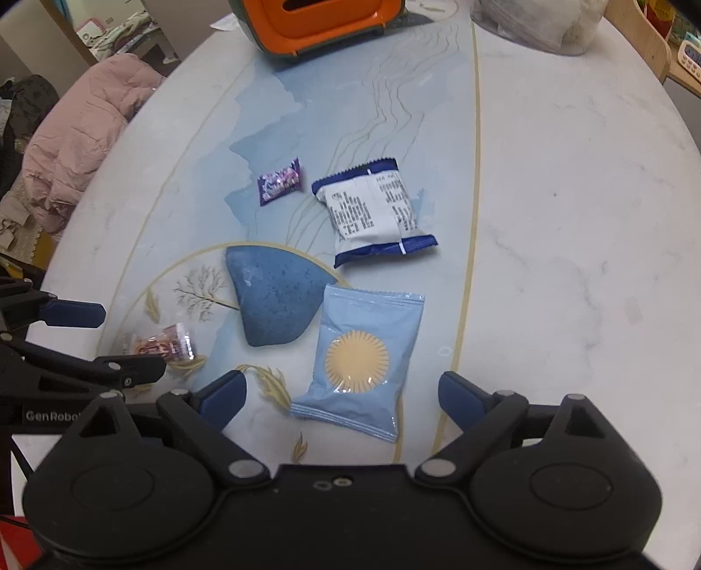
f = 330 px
Question: Is it the case that the surface at x=478, y=247 is closer to the camera than the surface at x=505, y=114? True or false?
Answer: True

Question: Looking at this photo, would you say the surface at x=459, y=231 is nearer to the camera than the surface at x=102, y=372? True or false?
Answer: False

Question: Tell me how far into the scene the surface at x=190, y=151 sits, measured from the camera.
Answer: 296 millimetres

Question: What's the z-distance of the surface at x=316, y=223 from the camera?
Answer: 232 millimetres

Question: Is the surface at x=302, y=436 less than 100 millimetres away from where the picture was taken? True or false?
Answer: False

